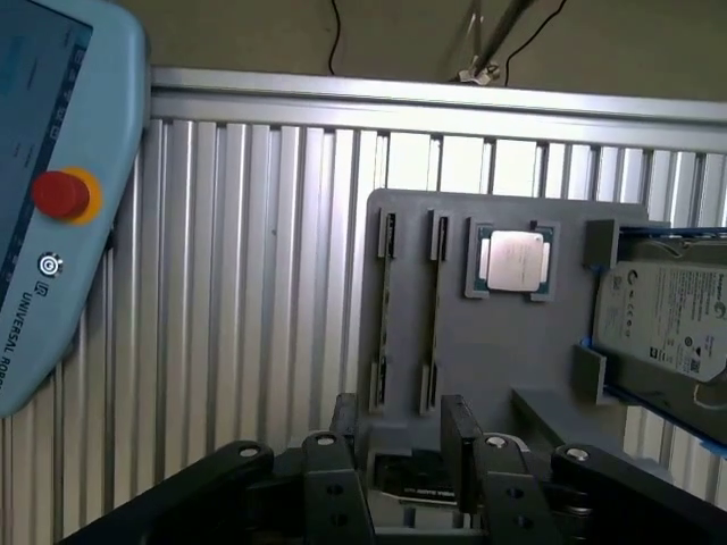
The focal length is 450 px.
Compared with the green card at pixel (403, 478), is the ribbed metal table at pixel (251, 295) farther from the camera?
Yes.
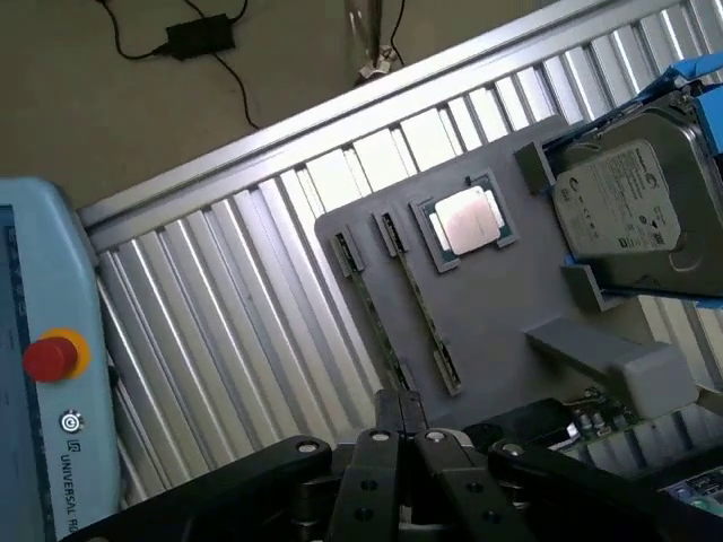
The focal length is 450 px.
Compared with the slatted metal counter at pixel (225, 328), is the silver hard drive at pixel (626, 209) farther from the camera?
No.
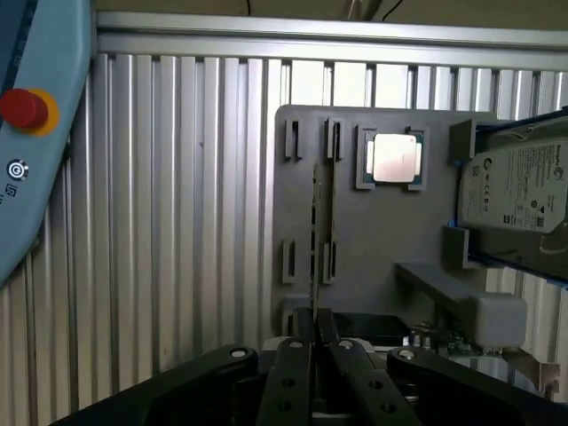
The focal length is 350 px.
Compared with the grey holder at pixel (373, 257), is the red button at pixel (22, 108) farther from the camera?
No.
